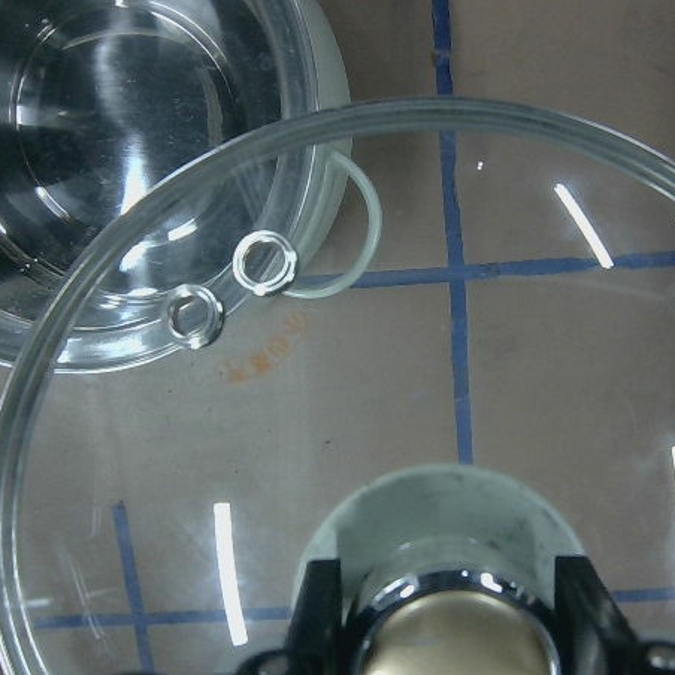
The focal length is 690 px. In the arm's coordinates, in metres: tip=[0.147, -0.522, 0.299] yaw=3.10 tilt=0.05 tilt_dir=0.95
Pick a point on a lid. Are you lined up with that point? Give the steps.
Lid: at (566, 326)
Going straight down, the gripper lands at: (446, 595)
Error right in the image ≈ 0.090 m
Error up in the image ≈ 0.021 m
Image right, in the arm's axes = (cos(yaw), sin(yaw)) = (cos(3.10), sin(3.10)) = (-0.999, 0.042)
Image up, in the arm's axes = (-sin(yaw), cos(yaw)) = (-0.042, -0.999)
Move = error right × image right + error up × image up = 0.090 × (-0.999, 0.042) + 0.021 × (-0.042, -0.999) = (-0.091, -0.017) m
New position = tip + move = (0.147, -0.522) + (-0.091, -0.017) = (0.056, -0.539) m
Length of the move = √((-0.091)² + (-0.017)²) = 0.093 m
Lined up (within 0.02 m)? 0.093 ≥ 0.02, so no
